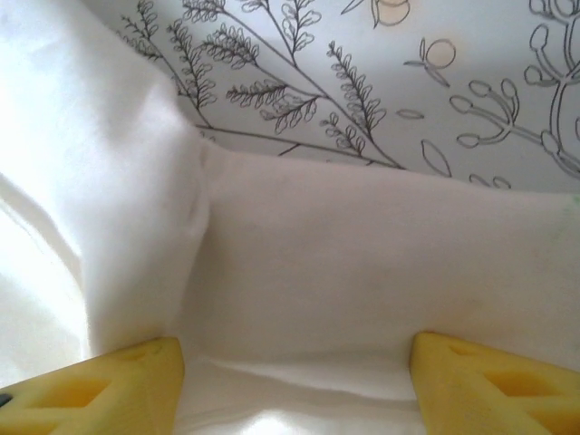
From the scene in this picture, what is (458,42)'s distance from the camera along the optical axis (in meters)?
0.085

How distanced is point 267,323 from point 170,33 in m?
0.089

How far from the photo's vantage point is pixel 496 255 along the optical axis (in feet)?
0.286

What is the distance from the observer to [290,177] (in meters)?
0.096

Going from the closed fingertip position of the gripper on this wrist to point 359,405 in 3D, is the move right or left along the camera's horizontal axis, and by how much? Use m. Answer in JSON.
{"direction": "right", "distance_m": 0.017}

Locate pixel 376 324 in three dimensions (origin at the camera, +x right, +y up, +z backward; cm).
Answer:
(2.2, -2.8, -9.3)

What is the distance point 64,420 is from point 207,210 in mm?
55

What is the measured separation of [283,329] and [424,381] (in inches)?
1.49

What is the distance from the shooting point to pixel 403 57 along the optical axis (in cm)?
8.9

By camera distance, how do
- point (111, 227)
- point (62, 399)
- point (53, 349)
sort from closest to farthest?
point (62, 399)
point (111, 227)
point (53, 349)

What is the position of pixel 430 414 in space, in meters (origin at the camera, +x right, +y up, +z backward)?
(0.033, -0.047, -0.083)

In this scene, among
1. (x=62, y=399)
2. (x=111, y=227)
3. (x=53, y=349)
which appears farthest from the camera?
(x=53, y=349)

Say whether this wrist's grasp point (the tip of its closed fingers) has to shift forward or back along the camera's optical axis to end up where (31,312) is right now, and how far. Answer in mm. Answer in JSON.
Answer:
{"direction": "forward", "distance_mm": 20}

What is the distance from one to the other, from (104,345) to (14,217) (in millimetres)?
51

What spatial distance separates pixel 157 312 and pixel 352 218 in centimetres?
5.8

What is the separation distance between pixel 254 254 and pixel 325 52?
0.057m

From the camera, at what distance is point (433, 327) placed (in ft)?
0.301

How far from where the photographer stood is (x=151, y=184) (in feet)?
0.300

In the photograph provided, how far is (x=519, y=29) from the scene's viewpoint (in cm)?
8.2

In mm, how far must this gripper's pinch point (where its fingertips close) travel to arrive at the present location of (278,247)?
28

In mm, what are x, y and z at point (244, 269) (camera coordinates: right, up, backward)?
(-13, -14, -97)

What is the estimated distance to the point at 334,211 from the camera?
0.093 meters

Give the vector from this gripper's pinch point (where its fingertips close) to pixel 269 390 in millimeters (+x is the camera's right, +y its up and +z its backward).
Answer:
(-8, -15, -9)

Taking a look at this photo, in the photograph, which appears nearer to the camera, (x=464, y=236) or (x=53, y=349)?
(x=464, y=236)

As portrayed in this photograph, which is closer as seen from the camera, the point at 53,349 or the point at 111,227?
the point at 111,227

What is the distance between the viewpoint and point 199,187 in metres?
0.097
